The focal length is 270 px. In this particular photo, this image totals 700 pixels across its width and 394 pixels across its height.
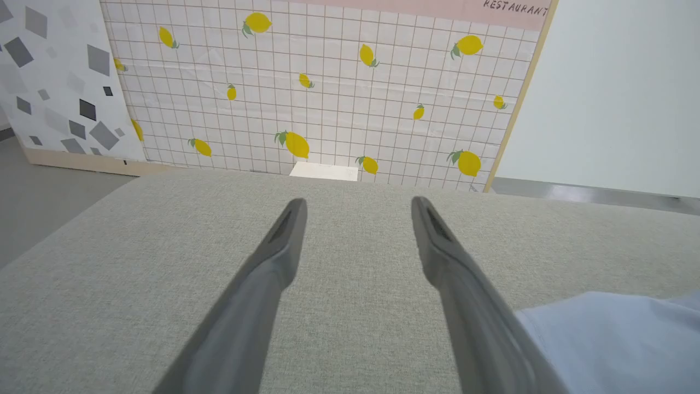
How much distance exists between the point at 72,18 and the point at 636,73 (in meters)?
1.84

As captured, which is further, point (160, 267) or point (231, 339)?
point (160, 267)

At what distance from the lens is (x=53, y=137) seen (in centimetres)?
95.4

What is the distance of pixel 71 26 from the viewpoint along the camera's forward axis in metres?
0.75

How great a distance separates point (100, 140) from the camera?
3.115 ft

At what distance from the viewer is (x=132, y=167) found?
1005mm

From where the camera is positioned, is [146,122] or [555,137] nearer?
[146,122]

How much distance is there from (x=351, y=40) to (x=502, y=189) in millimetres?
877

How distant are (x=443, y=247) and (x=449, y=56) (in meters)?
0.81

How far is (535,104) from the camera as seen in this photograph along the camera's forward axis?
964mm

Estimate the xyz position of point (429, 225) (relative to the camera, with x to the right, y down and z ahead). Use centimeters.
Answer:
(2.8, 1.3, 9.1)

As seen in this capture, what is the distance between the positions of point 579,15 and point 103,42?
4.879 feet

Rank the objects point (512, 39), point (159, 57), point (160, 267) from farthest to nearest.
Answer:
point (159, 57) > point (512, 39) > point (160, 267)

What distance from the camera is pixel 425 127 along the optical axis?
0.85m

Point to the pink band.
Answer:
(416,6)

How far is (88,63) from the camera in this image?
0.80 m

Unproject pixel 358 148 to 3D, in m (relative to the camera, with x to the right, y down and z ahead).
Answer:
(0.034, -0.133, 0.905)

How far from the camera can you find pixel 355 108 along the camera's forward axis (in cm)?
83.8
